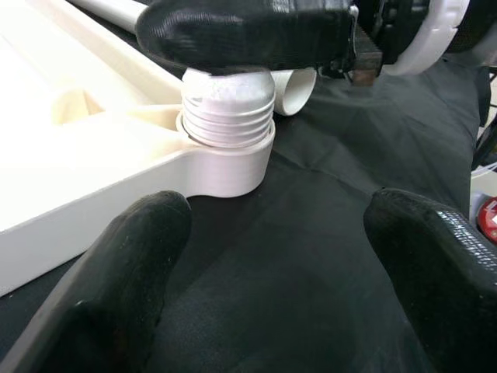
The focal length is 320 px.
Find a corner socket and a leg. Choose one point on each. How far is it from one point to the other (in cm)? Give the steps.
Corner socket: at (226, 159), depth ≈ 15.8 cm
Leg: at (229, 108), depth ≈ 13.5 cm
Offset in the image plane ≈ 2.0 cm
Depth offset = 15.8 - 13.5 = 2.3 cm
Distance = sqrt(offset in the image plane^2 + depth offset^2) = sqrt(2.0^2 + 2.3^2) = 3.0 cm
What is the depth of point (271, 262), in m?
0.167
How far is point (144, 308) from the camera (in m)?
0.066
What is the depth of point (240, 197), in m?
0.198
